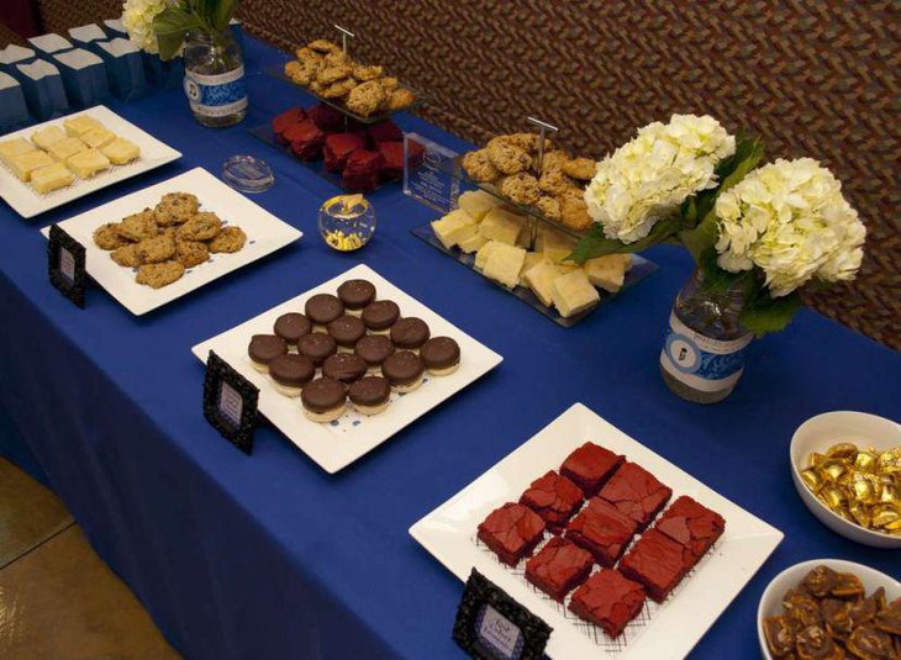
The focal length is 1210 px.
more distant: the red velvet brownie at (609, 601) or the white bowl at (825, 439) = The white bowl
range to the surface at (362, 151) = 1.75 m
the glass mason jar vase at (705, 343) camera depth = 1.35 m
